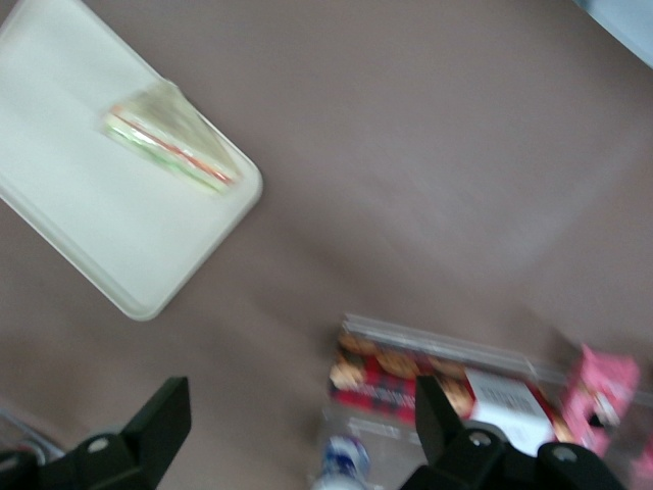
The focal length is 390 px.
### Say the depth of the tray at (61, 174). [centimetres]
51.8 centimeters

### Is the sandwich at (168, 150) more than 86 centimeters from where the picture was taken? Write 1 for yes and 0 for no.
0

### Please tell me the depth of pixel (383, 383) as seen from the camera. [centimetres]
38.9 centimeters

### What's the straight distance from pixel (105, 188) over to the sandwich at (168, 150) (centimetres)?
15.2 centimeters

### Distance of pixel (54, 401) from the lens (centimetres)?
56.1 centimeters

